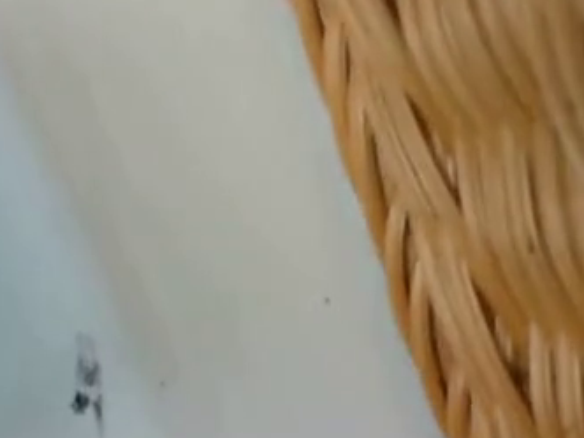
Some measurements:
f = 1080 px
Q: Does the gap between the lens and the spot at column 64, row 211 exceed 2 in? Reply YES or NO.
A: YES
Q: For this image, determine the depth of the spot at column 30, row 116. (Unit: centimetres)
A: It's about 12.9 cm away.
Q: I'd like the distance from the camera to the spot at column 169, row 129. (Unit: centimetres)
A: About 13.8 cm.
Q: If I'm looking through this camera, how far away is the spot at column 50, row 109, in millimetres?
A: Close to 130 mm.
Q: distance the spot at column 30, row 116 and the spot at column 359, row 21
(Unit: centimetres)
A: About 3.9 cm, straight-line.
